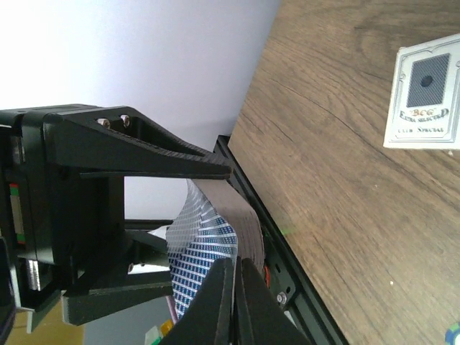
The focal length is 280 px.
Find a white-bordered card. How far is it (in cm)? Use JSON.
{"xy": [425, 93], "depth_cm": 23.2}
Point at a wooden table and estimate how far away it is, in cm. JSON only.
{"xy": [338, 187], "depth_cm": 33.3}
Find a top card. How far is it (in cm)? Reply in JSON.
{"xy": [205, 241], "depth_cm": 11.7}
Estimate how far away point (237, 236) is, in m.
0.100
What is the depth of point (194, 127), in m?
0.637
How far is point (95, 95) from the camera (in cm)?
53.1
